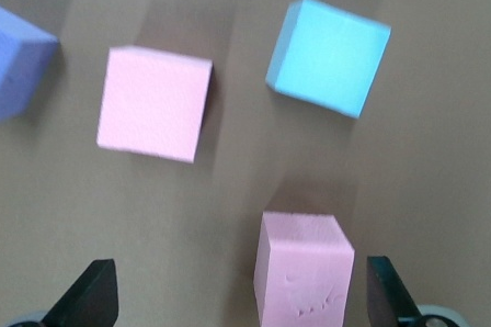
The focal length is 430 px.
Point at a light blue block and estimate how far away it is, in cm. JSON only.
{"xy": [329, 48], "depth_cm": 26.4}
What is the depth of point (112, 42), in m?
0.306
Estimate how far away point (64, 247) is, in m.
0.330
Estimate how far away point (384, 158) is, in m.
0.345
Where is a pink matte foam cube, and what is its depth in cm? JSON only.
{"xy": [305, 251], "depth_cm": 28.3}
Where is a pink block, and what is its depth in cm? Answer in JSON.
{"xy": [153, 98], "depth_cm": 25.4}
